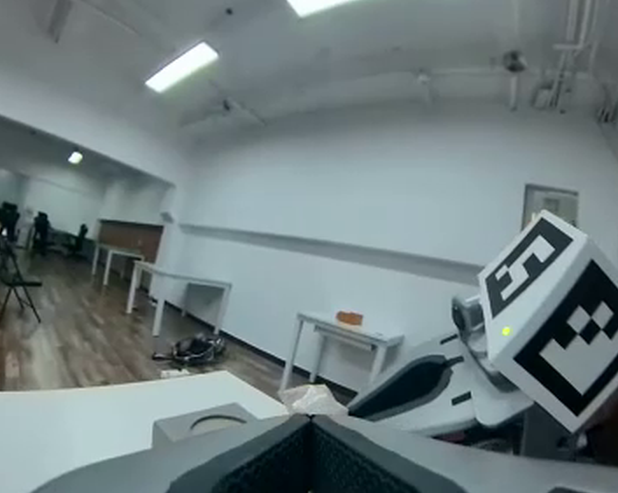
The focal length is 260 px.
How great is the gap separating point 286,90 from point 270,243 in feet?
6.028

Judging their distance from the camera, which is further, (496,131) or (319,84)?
(319,84)

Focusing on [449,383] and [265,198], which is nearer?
[449,383]

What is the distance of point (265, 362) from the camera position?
2.680 m

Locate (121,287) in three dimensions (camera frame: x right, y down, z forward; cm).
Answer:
(-360.0, 69.7, 442.7)

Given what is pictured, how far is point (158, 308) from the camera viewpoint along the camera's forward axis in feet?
8.517

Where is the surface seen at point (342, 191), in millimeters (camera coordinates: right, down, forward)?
(339, -570, 2723)

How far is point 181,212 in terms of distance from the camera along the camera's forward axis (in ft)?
13.927

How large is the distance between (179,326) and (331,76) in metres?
3.471

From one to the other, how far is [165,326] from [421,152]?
3.489 metres

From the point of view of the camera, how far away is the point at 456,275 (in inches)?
80.84

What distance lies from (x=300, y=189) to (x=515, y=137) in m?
2.204

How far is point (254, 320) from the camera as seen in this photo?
119.16 inches

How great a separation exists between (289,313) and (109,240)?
5.625m

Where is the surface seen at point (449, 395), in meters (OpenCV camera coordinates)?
(0.081, 0.083, 0.125)

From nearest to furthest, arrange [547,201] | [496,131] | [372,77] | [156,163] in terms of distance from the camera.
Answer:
[547,201] < [496,131] < [372,77] < [156,163]

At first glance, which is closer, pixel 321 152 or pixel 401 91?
pixel 401 91

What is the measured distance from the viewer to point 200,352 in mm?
2243

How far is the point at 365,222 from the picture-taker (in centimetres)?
251.3

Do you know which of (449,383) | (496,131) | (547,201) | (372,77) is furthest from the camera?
(372,77)

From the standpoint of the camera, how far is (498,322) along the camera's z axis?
100 mm

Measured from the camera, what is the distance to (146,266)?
9.607ft

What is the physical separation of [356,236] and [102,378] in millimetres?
2397
